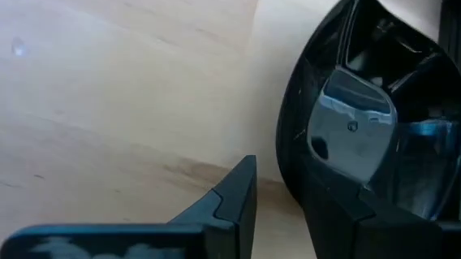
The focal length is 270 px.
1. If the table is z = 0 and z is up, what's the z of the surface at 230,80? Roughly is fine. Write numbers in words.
Zero millimetres
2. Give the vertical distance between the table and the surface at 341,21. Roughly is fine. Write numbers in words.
Thirty millimetres
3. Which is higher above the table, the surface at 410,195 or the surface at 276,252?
The surface at 410,195
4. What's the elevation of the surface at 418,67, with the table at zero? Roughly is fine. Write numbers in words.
Thirty millimetres
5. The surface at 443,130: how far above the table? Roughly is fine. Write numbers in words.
Thirty millimetres
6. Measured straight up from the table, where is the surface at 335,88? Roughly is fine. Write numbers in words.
Twenty-three millimetres
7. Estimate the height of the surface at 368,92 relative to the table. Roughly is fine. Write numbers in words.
Twenty-three millimetres
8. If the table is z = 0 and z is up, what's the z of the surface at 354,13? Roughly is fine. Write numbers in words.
Thirty-two millimetres
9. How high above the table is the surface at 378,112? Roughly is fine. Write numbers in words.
Twenty-three millimetres
